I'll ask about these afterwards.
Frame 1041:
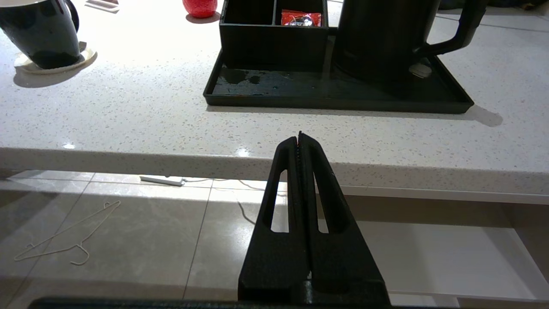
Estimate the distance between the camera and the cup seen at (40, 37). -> 39.4 cm
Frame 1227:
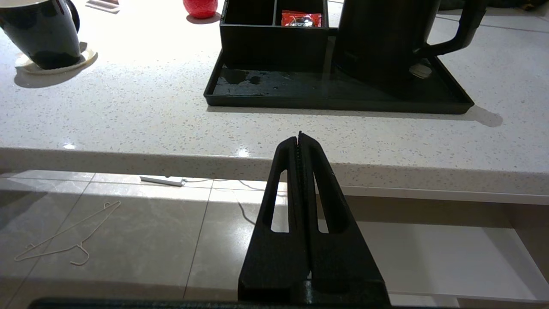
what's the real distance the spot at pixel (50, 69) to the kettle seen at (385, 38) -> 49.7 cm
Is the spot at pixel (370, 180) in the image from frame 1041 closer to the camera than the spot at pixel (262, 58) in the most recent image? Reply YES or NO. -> YES
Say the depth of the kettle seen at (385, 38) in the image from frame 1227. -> 36.4 cm
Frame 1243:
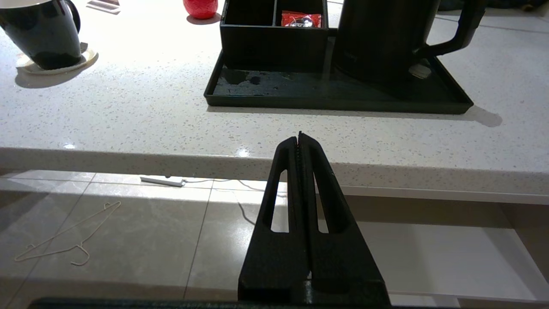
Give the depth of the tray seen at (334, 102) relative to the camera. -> 35.0 cm
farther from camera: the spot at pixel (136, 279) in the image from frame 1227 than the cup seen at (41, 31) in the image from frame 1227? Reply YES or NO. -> YES
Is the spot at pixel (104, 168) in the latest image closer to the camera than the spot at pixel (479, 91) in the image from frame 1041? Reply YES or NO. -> YES
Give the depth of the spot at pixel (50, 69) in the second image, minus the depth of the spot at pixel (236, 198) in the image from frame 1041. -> -80.7 cm
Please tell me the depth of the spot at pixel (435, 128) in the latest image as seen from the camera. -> 32.8 cm
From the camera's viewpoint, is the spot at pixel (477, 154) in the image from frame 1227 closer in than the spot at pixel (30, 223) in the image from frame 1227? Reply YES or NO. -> YES
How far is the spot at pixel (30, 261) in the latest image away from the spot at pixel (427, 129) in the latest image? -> 135.5 cm
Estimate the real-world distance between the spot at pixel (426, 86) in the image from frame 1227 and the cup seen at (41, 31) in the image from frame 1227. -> 55.5 cm
